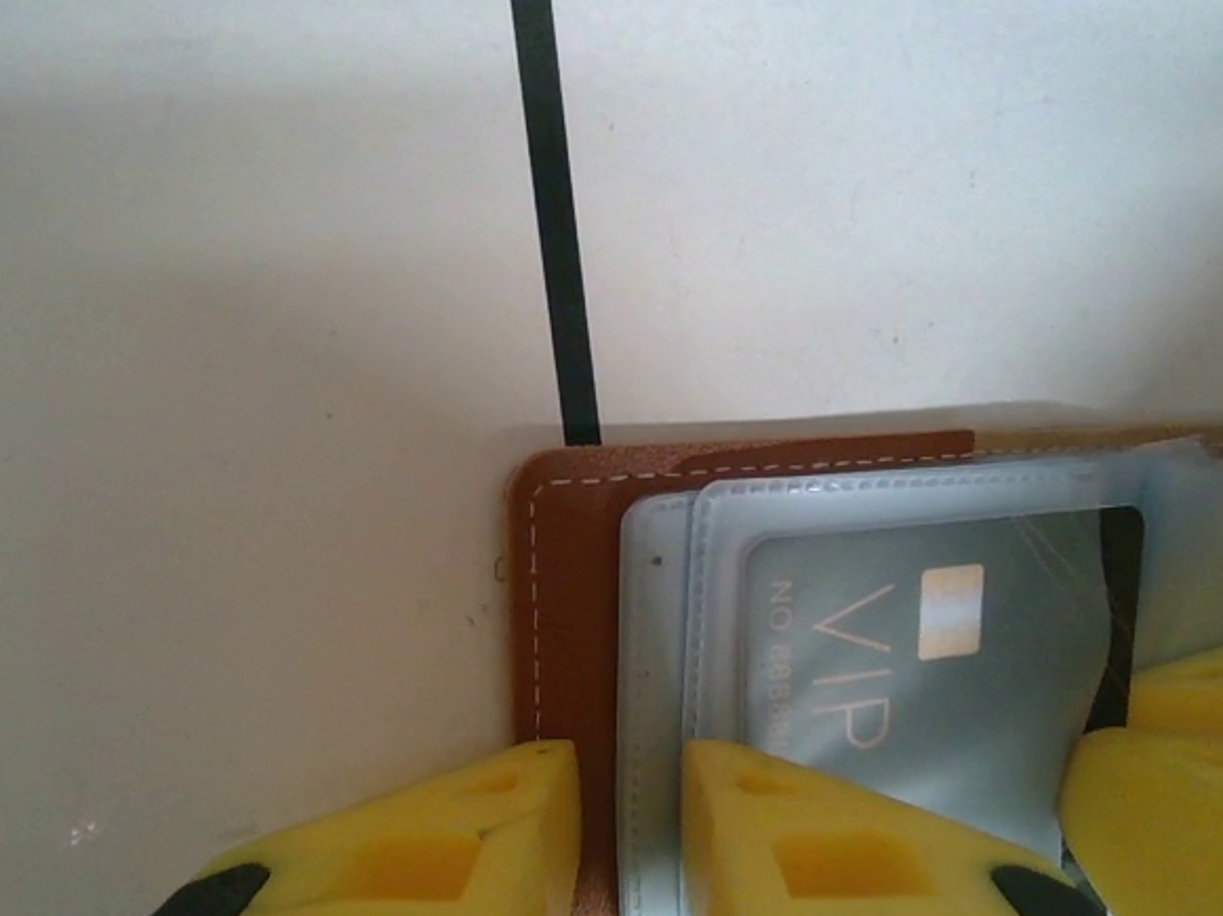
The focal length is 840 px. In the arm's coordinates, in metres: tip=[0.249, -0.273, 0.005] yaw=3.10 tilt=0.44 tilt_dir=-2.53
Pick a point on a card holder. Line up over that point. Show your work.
Card holder: pixel (556, 599)
Going straight down, the gripper lands at: (627, 777)
Error right in the picture ≈ -0.008 m
Error up in the picture ≈ 0.023 m
Picture right, in the arm's axes = (cos(yaw), sin(yaw)) = (cos(3.10), sin(3.10)) = (-0.999, 0.042)
Picture up, in the arm's axes = (-sin(yaw), cos(yaw)) = (-0.042, -0.999)
Move = error right × picture right + error up × picture up = -0.008 × (-0.999, 0.042) + 0.023 × (-0.042, -0.999) = (0.007, -0.023) m
New position = tip + move = (0.249, -0.273) + (0.007, -0.023) = (0.256, -0.296) m
Distance to move = √(0.007² + (-0.023)²) = 0.024 m
Lined up before moving (within 0.02 m)? 0.024 ≥ 0.02, so no
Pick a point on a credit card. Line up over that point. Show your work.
Credit card: pixel (937, 662)
Going straight down, the gripper lands at: (627, 777)
Error right in the picture ≈ 0.037 m
Error up in the picture ≈ 0.011 m
Picture right, in the arm's axes = (cos(yaw), sin(yaw)) = (cos(3.10), sin(3.10)) = (-0.999, 0.042)
Picture up, in the arm's axes = (-sin(yaw), cos(yaw)) = (-0.042, -0.999)
Move = error right × picture right + error up × picture up = 0.037 × (-0.999, 0.042) + 0.011 × (-0.042, -0.999) = (-0.037, -0.009) m
New position = tip + move = (0.249, -0.273) + (-0.037, -0.009) = (0.212, -0.282) m
Distance to move = √((-0.037)² + (-0.009)²) = 0.038 m
Lined up before moving (within 0.02 m)? 0.038 ≥ 0.02, so no
